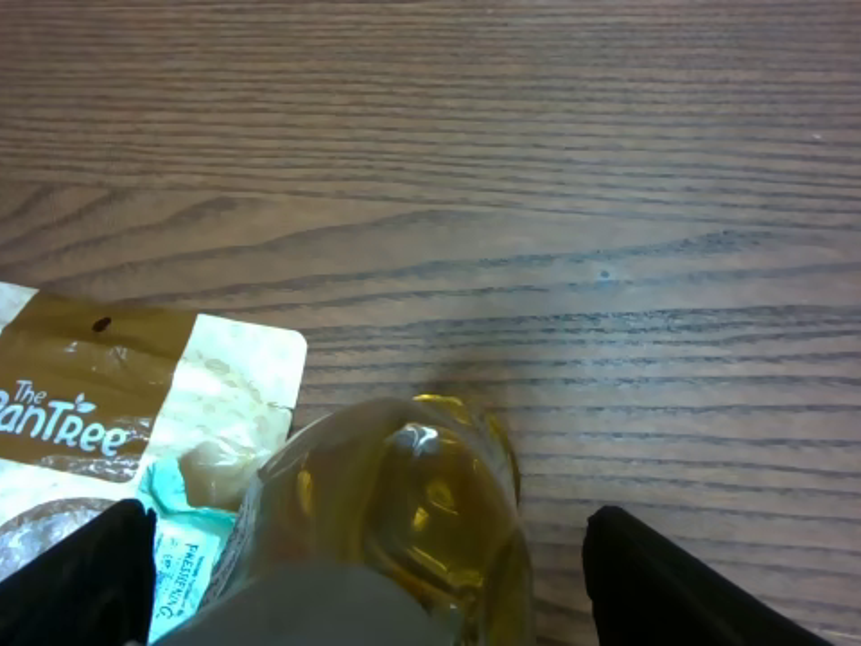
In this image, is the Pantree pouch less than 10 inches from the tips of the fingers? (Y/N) Y
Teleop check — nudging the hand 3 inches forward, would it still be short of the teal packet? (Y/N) N
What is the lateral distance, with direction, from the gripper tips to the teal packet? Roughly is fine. Left 2 inches
